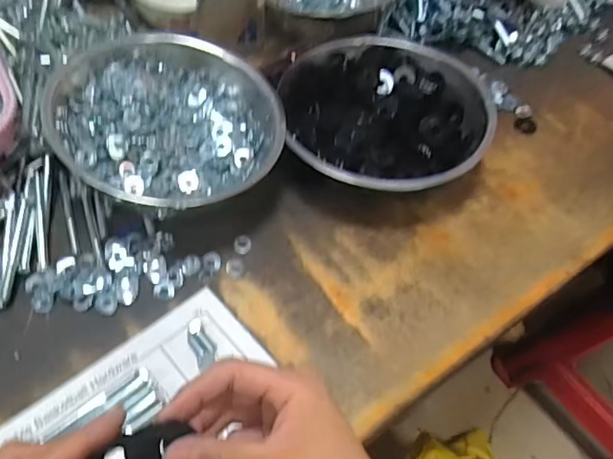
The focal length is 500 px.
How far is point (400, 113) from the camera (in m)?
0.58
